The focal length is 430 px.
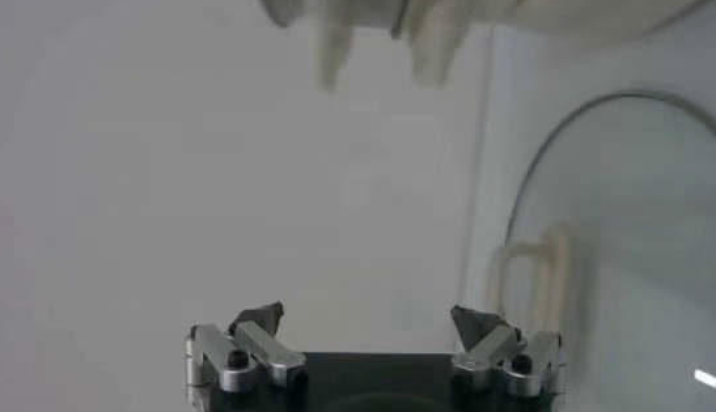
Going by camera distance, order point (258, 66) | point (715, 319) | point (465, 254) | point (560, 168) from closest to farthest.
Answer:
point (715, 319), point (560, 168), point (258, 66), point (465, 254)

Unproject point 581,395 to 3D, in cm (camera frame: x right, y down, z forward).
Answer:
(15.1, 12.8, 29.0)

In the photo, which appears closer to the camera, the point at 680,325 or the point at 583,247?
the point at 680,325

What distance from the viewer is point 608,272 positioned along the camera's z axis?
0.272 m

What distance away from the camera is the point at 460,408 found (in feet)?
0.441

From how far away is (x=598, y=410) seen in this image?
0.894 ft

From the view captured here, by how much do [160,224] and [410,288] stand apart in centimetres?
33.7

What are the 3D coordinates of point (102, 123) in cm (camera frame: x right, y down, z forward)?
(-31.3, -10.1, 52.0)

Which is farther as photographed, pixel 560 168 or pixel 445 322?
pixel 445 322

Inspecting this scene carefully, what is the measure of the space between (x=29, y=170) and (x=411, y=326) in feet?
1.729

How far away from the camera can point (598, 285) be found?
0.280 meters

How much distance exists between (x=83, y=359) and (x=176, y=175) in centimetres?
29.4

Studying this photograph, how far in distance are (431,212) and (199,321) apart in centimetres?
34.2

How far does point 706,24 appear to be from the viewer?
21.1 cm

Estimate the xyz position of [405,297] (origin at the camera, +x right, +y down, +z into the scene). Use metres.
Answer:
(0.062, 0.121, 0.573)

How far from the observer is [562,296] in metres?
0.269

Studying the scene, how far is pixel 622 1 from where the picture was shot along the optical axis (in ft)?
0.676

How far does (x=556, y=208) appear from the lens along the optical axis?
339 millimetres

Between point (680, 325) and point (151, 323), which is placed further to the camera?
point (151, 323)

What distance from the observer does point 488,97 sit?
51.5 centimetres

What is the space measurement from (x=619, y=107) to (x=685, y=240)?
0.097 metres

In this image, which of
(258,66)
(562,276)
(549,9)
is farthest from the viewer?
(258,66)

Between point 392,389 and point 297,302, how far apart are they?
44.3 centimetres
